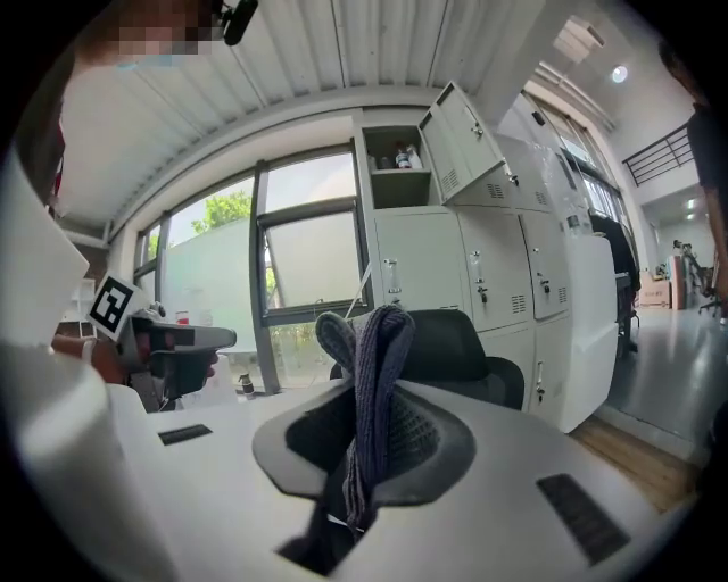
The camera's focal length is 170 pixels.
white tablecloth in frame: false
more distant: the spot at [344, 157] or the spot at [410, 266]: the spot at [344, 157]
the folded grey-purple cloth z distance from camera: 8.6 centimetres
viewer distance to the spot at [282, 254]: 143.6 centimetres
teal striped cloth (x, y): no teal striped cloth in view
